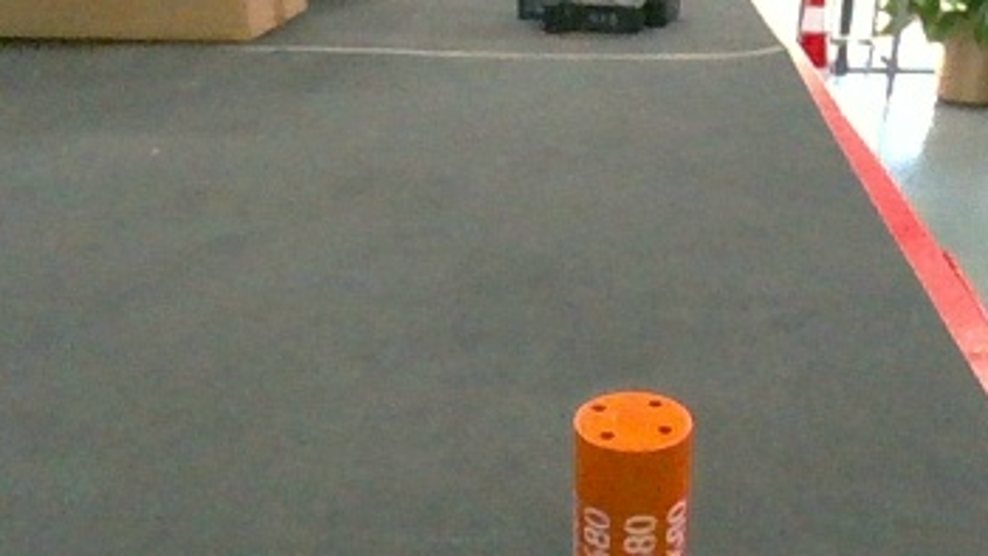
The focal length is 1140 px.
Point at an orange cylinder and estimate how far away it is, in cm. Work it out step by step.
Pixel: (630, 436)
Opposite edges: (574, 505), (687, 505)
Apparent span = 687 − 574 = 113 px
True span ≈ 4.2 cm
Distance from the camera = focal length × true span / apparent span = 1140 × 4.2 / 113 = 42.4 cm
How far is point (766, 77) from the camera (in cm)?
133.5
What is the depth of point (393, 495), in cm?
52.1
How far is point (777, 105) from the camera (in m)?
1.201
